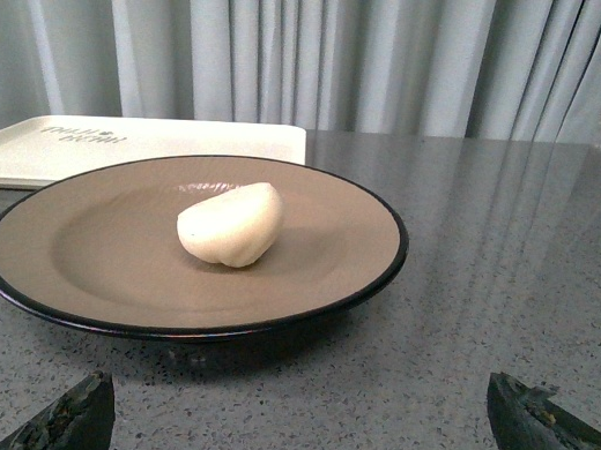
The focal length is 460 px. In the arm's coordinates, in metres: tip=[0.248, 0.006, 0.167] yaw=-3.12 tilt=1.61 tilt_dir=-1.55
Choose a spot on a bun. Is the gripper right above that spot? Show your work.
Bun: at (231, 224)
Going straight down, the gripper lands: below the image
Gap right in the image: about -0.019 m
Gap up in the image: about 0.139 m
Image right, in the arm's axes = (cos(yaw), sin(yaw)) = (cos(-3.12), sin(-3.12)) = (-1.000, -0.022)
Image up, in the arm's axes = (-sin(yaw), cos(yaw)) = (0.022, -1.000)
Move = gap right * image right + gap up * image up = -0.019 * (-1.000, -0.022) + 0.139 * (0.022, -1.000) = (0.022, -0.139) m
Goal = tip + move = (0.248, 0.006) + (0.022, -0.139) = (0.270, -0.133) m
Length of the move = sqrt(0.022^2 + (-0.139)^2) = 0.141 m
Lined up (within 0.02 m)? 0.141 >= 0.02, so no
